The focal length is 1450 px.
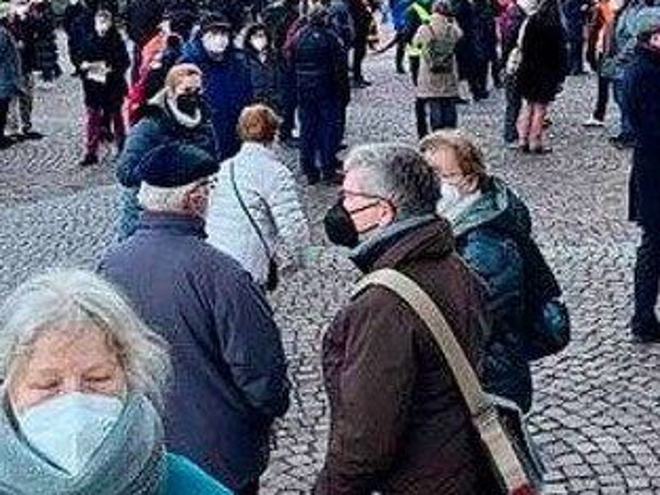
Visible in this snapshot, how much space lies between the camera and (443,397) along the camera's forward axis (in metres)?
3.82

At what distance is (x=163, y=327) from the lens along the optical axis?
4.27m

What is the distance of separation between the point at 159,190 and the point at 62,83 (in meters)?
23.7

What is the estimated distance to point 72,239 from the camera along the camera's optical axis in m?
12.4

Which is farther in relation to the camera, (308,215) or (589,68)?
(589,68)

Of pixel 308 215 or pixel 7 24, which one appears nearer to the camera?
pixel 308 215

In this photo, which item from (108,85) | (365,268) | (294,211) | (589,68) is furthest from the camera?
(589,68)

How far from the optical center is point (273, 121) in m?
7.11

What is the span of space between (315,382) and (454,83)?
8.36 m

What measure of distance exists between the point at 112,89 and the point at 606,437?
10978mm

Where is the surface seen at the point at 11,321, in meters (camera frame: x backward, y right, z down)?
(-2.53, -0.56, 0.13)

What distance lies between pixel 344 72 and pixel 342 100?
34 cm

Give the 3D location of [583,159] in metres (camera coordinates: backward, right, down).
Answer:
(-16.54, 2.85, -1.00)

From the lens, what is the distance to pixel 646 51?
830 centimetres

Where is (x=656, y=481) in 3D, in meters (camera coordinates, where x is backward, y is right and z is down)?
(-6.62, 1.46, 1.05)

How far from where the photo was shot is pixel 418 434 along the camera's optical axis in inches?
151

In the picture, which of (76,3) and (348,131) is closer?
(348,131)

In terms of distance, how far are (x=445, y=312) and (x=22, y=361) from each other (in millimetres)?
1622

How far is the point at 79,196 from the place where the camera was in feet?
47.6

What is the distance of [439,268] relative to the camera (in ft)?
12.8

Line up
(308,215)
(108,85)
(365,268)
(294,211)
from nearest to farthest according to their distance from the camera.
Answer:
(365,268)
(294,211)
(308,215)
(108,85)

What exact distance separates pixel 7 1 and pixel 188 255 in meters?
19.9

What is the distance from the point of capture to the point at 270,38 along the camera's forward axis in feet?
56.6
